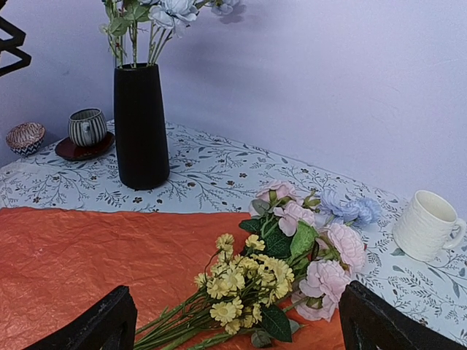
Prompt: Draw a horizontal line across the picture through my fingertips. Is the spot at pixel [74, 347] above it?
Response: no

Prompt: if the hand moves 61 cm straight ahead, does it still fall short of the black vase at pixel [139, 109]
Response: no

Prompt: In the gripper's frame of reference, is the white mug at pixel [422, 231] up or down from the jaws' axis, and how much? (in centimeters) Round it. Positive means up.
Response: -12

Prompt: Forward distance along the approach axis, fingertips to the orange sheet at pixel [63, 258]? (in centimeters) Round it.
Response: 13

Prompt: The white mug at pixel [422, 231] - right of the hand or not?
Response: yes

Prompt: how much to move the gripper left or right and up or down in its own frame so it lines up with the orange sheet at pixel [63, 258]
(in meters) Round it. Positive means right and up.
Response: -0.23, -0.13

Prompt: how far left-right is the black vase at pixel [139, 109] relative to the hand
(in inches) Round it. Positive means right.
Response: -6

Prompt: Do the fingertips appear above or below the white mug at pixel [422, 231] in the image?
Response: below

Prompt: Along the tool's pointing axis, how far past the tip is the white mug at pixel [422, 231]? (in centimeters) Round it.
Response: 17

